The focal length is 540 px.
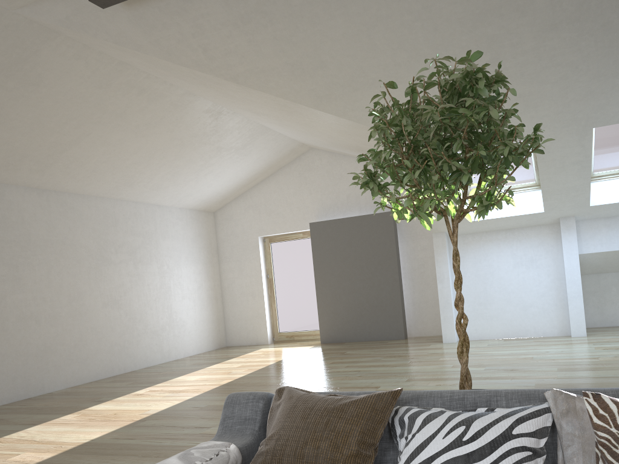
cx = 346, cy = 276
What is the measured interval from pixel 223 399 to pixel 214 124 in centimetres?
418

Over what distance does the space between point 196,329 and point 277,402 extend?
8.47 meters

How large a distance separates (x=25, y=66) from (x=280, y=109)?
8.49 feet

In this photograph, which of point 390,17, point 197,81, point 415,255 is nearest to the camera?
point 390,17

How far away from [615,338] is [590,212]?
175 cm

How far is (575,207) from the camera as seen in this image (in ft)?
24.2

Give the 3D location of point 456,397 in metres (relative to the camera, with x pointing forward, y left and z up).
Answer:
(1.90, -0.39, -0.43)

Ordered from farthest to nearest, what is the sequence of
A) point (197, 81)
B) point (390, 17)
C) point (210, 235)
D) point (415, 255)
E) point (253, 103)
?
point (210, 235)
point (415, 255)
point (253, 103)
point (197, 81)
point (390, 17)

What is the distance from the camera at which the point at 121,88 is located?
615 centimetres

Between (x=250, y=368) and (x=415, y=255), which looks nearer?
(x=250, y=368)

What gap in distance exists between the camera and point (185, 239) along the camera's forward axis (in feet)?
33.1

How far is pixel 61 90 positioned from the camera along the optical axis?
5.75m

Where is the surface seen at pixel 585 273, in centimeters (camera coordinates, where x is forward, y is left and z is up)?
(847, -377, 4)

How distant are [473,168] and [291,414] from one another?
3.71ft

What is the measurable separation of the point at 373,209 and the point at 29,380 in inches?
235

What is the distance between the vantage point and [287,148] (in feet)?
31.8

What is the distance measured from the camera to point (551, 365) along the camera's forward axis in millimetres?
5726

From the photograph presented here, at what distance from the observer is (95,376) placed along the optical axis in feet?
25.9

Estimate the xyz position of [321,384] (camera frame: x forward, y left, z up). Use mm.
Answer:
(5918, 280, -1193)

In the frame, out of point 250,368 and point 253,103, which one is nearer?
point 253,103

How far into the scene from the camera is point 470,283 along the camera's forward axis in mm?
8335

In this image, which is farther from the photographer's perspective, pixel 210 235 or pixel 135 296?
pixel 210 235

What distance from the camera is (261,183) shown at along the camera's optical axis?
418 inches
